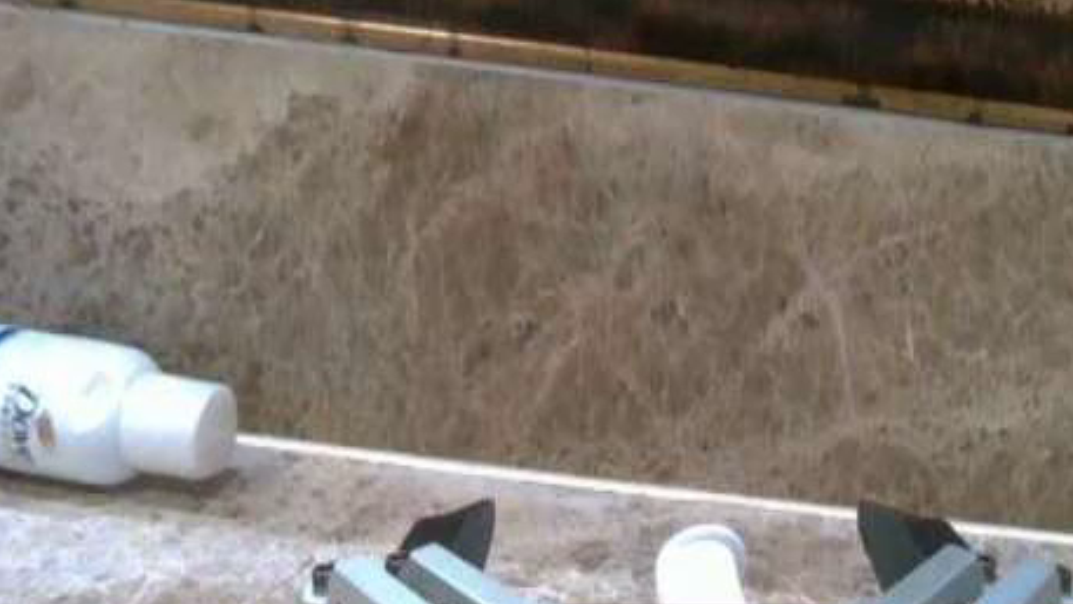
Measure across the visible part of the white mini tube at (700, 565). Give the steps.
True span: about 2.5 cm
Edge pixels: (656, 565), (743, 565)
Span in the image = 743 - 656 = 87 px
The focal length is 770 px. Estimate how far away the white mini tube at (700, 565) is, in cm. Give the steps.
Depth = focal length * true span / span in the image = 770 * 2.5 / 87 = 22.1 cm
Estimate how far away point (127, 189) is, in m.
0.293
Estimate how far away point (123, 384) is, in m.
0.265
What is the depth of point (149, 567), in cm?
24.2
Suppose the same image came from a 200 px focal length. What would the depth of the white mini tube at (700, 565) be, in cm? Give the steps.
Depth = focal length * true span / span in the image = 200 * 2.5 / 87 = 5.7 cm
